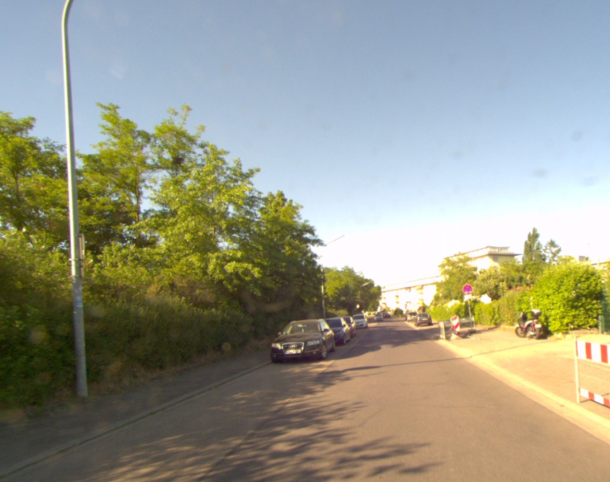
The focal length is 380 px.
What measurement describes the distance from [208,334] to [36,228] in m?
9.78

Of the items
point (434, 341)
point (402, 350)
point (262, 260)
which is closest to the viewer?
point (402, 350)

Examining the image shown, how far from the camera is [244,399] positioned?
26.1 feet

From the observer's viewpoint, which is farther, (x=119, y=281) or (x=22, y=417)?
(x=119, y=281)

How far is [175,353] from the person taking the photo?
11775 mm

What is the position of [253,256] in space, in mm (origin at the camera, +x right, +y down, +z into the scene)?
(-2168, 796, 18275)

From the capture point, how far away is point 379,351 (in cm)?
1519

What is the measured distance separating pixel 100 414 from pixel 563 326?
14.8 m

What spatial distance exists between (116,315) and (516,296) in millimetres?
16001

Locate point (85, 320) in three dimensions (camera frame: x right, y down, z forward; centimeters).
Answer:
(-446, 175, 889)

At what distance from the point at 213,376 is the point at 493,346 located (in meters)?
9.90

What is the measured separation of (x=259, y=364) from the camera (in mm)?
13789

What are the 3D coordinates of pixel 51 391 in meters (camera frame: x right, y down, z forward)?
(-4.62, 2.88, 7.82)

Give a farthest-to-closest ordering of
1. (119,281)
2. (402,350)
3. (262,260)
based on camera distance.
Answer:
(262,260) > (402,350) > (119,281)

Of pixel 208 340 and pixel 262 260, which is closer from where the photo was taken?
pixel 208 340

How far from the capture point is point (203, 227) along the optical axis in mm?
19706

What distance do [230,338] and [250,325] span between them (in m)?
1.92

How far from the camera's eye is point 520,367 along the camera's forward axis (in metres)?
8.14

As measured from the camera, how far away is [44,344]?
312 inches

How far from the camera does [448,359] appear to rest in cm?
1116

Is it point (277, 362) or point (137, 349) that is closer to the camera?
point (137, 349)

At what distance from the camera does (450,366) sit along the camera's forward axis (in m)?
9.60

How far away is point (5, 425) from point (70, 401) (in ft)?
4.30
